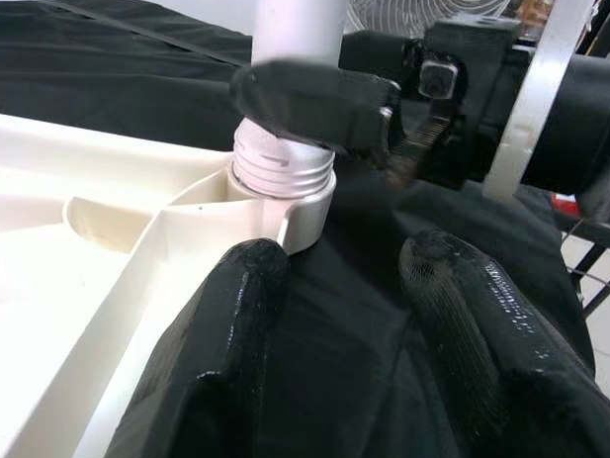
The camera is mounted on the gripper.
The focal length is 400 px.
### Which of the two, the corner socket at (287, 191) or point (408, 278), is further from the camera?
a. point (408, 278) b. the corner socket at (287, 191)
b

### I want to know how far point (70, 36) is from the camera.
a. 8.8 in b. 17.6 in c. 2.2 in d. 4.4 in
b

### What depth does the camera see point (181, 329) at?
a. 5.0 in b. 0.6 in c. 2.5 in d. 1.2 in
c

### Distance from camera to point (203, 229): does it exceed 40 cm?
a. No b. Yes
a

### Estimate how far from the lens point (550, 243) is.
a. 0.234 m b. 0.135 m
a

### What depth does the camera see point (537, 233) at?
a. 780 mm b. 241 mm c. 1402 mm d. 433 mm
b

